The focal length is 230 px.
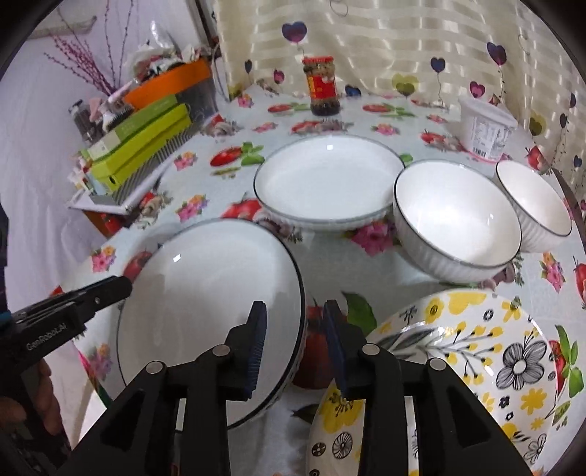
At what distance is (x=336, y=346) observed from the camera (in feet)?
0.276

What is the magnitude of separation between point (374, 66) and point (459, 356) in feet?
1.995

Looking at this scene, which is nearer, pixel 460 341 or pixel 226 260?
pixel 460 341

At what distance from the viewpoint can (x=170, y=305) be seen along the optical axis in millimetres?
181

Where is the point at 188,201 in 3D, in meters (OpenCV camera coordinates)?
(-0.158, -0.073, 0.313)

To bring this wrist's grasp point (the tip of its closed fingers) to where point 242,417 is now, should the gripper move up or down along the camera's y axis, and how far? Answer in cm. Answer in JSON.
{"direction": "down", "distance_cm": 5.3}

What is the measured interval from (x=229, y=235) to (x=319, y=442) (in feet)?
0.548

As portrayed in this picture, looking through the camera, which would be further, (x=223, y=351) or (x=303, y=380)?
(x=303, y=380)

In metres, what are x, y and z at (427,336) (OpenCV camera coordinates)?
(0.089, 0.058, 0.121)

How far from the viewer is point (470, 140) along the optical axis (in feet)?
0.834

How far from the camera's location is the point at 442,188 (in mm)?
173

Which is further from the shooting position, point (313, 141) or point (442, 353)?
point (313, 141)

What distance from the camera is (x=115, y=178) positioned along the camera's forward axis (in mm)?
363

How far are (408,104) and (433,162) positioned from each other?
41.8 centimetres

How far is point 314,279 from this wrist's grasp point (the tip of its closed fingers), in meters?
0.067

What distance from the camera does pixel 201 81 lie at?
516 mm

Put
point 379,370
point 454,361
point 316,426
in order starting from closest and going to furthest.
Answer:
point 379,370
point 316,426
point 454,361

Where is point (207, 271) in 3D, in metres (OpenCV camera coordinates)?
(-0.076, 0.020, 0.191)

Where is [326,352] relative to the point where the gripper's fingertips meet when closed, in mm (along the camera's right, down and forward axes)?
(24, 40, 25)

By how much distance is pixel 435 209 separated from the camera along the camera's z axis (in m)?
0.185

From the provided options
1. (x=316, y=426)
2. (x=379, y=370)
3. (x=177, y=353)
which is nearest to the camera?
(x=379, y=370)

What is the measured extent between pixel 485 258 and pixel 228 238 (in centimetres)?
23.4

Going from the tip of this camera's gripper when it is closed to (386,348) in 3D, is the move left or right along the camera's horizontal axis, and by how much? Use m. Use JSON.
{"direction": "right", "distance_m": 0.053}

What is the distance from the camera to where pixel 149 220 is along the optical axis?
31.2 centimetres

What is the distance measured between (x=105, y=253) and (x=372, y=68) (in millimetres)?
701

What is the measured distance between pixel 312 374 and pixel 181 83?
70.9cm

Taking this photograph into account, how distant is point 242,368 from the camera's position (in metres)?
0.070
